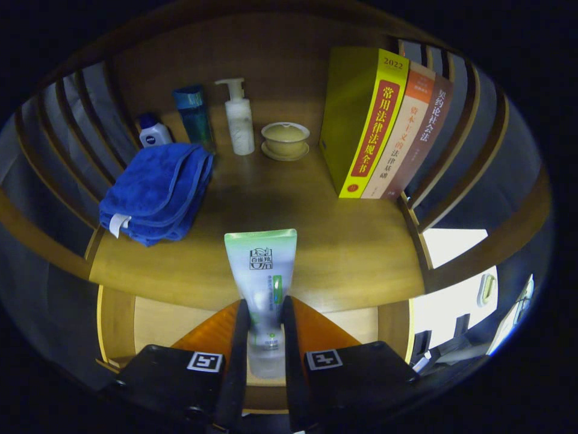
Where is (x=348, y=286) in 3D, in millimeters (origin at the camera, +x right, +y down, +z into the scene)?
(75, 96, 221)

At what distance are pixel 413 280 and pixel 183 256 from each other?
1.052 ft

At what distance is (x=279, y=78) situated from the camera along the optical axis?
249 millimetres

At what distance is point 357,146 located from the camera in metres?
0.215

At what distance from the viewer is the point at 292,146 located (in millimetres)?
311

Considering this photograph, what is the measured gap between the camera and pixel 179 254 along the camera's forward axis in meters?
0.229

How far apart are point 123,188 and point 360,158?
335 millimetres

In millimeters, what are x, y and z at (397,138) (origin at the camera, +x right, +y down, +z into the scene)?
(135, -109, 198)

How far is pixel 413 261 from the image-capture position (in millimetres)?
244

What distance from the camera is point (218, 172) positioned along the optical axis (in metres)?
0.327

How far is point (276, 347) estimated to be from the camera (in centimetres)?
11.9

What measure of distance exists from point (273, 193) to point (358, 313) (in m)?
0.278

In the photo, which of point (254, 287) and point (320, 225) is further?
point (320, 225)

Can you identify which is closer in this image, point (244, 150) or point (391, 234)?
point (391, 234)

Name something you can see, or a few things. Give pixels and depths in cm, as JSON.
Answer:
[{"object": "saucer", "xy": [286, 156], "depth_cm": 33.3}, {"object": "green-and-white tube", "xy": [261, 271], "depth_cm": 11.4}, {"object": "small white-and-blue bottle", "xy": [153, 132], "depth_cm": 27.5}, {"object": "folded blue towel", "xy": [155, 193], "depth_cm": 21.2}, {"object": "tall blue bottle", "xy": [193, 116], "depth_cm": 26.0}, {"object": "white pump bottle", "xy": [239, 117], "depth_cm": 28.3}]

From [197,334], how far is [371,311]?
31.9 cm

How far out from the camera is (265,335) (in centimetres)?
12.1
